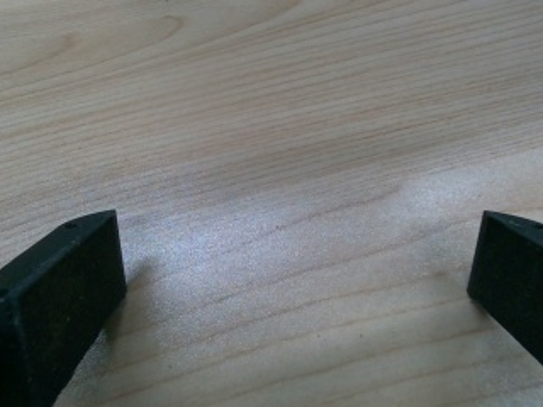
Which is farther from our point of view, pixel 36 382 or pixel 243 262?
pixel 243 262

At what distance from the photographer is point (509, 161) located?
0.14 metres

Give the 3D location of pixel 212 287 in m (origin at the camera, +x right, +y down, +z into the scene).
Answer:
(-0.018, 0.026, 0.113)

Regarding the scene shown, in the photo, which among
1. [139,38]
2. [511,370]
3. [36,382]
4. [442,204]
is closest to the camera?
[36,382]

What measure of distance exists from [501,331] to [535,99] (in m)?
0.10

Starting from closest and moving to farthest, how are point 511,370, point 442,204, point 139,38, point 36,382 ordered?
point 36,382
point 511,370
point 442,204
point 139,38

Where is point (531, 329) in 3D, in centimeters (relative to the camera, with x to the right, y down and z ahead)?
(5.4, 2.6, 7.8)

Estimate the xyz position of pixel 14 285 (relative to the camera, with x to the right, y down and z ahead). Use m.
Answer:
(-0.042, 0.014, 0.059)

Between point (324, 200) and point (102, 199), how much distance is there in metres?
0.08

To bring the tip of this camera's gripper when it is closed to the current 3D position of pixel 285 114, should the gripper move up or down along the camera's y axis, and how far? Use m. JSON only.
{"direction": "up", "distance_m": 0.042}

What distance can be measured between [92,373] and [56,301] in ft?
0.15

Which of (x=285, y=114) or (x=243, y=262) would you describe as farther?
(x=285, y=114)

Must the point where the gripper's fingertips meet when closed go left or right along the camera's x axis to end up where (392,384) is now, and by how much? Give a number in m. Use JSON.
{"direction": "right", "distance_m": 0.029}

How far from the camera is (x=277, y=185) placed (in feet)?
0.43

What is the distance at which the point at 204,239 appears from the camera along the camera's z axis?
120 mm

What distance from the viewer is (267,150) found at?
0.14 metres

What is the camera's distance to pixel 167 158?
133 millimetres

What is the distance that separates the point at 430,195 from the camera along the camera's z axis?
132mm

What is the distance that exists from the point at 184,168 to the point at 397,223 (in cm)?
7.7

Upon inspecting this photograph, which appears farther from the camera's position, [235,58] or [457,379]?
[235,58]

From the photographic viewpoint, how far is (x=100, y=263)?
81 mm

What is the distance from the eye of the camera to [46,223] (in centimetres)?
12.0

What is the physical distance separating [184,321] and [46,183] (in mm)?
70

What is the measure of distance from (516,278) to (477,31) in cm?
13.7

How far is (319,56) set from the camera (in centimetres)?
16.0

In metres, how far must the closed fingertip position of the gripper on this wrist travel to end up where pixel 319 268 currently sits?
0.02

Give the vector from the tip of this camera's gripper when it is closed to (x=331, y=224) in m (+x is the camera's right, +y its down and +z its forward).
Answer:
(0.015, 0.000, 0.011)
